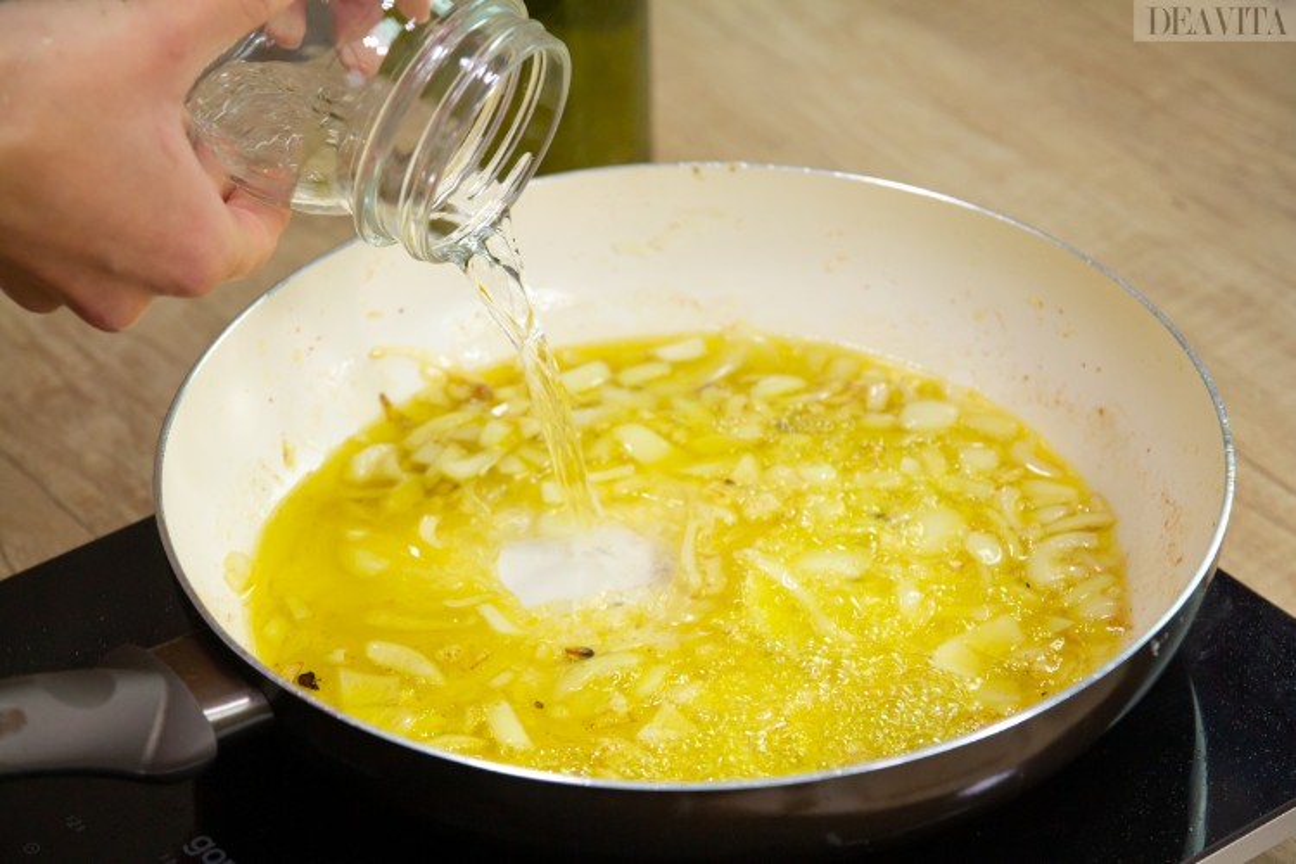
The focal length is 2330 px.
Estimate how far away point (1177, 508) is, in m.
0.556
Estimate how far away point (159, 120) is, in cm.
49.3
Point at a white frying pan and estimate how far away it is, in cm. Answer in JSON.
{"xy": [693, 285], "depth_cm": 65.7}
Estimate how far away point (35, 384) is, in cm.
67.5
